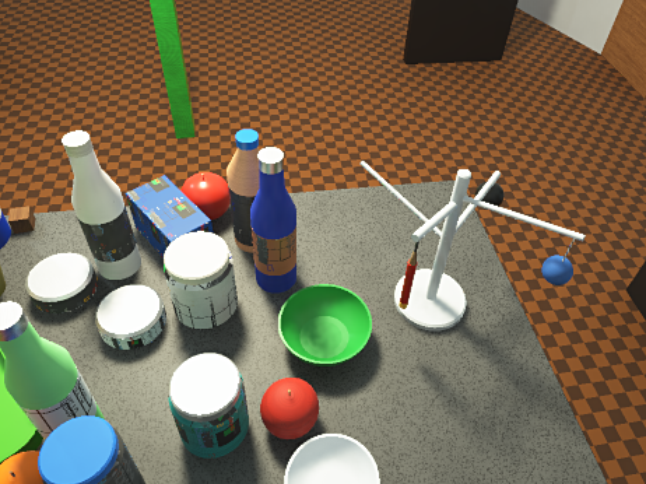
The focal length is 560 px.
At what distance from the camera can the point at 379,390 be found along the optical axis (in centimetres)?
71.4

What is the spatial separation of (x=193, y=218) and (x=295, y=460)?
0.360 m

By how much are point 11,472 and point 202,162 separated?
155.2 centimetres

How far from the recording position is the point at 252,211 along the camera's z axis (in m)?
0.718

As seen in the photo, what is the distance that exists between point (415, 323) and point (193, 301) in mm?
299

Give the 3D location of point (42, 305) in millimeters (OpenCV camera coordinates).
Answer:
(-371, 83, 765)

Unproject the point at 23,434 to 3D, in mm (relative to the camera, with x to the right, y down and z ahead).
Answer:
(-341, 218, 668)

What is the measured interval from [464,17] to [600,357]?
1.596 m

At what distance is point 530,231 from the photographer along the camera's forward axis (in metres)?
1.846

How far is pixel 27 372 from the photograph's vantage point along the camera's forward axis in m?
0.538

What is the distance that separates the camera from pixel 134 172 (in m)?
1.982

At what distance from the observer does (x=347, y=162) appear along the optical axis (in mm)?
2056

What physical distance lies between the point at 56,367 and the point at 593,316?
1.501m

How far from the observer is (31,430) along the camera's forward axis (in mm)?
649

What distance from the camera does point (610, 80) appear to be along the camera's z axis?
2.525 meters

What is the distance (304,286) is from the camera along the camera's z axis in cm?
82.3

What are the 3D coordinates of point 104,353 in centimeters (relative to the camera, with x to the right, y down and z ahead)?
(-28.1, 14.2, 74.3)
